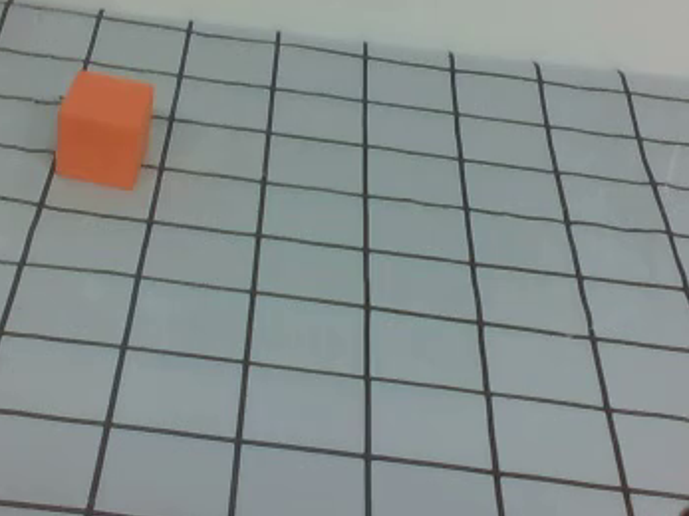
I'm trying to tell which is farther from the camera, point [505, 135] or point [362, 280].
point [505, 135]
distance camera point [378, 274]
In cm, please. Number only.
46.2
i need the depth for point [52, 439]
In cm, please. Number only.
37.6
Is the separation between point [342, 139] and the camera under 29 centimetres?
no
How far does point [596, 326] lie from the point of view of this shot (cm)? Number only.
46.3
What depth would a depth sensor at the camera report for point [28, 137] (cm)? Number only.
48.4
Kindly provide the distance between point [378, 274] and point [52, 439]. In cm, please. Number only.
14.5
